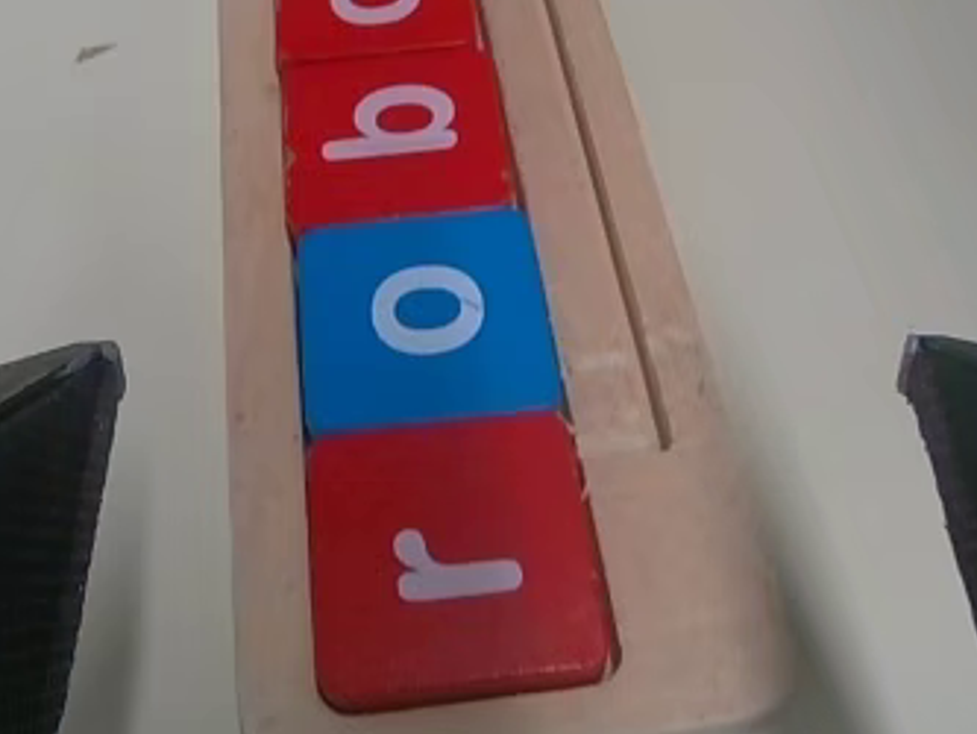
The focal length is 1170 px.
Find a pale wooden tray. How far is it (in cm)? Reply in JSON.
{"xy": [688, 571], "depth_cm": 12.0}
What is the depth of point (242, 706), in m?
0.116
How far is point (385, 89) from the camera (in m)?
0.157
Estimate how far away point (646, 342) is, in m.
0.136
